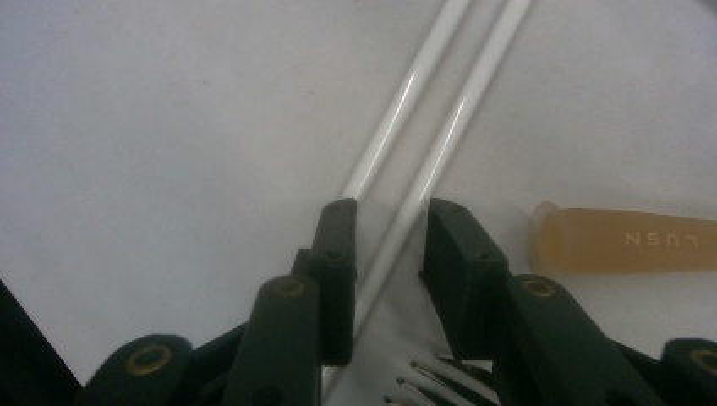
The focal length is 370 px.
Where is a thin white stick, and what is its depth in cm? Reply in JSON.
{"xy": [410, 90], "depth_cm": 11.7}
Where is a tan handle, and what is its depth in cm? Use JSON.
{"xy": [585, 241], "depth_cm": 9.5}
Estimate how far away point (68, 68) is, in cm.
12.2
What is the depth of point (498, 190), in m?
0.113
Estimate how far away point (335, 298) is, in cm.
7.1
